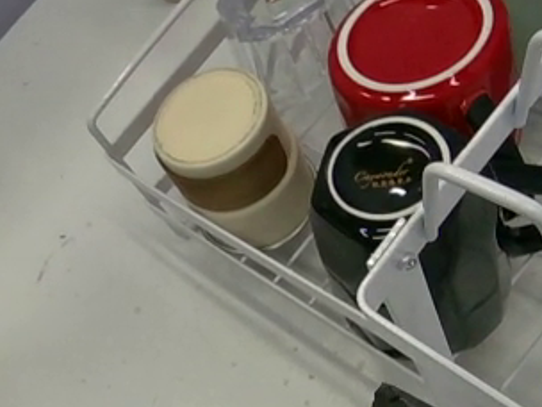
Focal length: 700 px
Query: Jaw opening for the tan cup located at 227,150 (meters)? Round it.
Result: I'd put it at 0.06 m.
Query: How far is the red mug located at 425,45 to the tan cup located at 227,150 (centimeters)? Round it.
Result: Around 10 cm, point to point.
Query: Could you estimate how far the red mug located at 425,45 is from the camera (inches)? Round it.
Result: Roughly 12 in from the viewpoint.
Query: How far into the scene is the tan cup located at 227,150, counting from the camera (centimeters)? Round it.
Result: That's 34 cm.
